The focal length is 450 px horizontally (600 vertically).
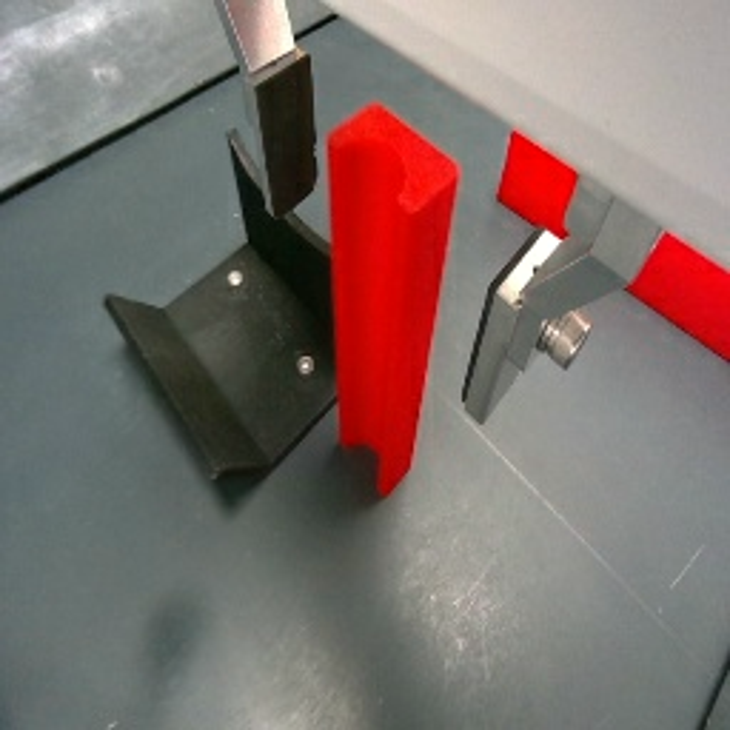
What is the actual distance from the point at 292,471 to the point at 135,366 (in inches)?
4.70

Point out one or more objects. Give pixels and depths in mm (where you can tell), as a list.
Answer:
- post (389, 286)
- fixture (223, 372): 274 mm

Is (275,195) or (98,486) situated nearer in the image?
(275,195)

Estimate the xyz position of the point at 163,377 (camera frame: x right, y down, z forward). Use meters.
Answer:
(-0.104, 0.005, 0.238)

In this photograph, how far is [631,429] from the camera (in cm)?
26.4

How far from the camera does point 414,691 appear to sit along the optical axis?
0.20 metres

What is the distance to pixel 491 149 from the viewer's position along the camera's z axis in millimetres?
387

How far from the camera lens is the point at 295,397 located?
266mm

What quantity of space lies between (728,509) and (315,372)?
0.784 ft

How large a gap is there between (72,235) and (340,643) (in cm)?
30.1

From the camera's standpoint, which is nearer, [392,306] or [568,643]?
[392,306]

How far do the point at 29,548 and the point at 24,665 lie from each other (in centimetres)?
4.4

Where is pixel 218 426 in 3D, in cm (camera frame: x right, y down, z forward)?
(-7.5, 2.5, 24.0)

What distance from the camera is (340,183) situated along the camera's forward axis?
0.482ft

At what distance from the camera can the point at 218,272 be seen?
0.31 meters

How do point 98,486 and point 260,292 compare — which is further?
point 260,292

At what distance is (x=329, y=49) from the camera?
46.3 centimetres

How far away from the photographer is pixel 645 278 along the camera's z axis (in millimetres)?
300
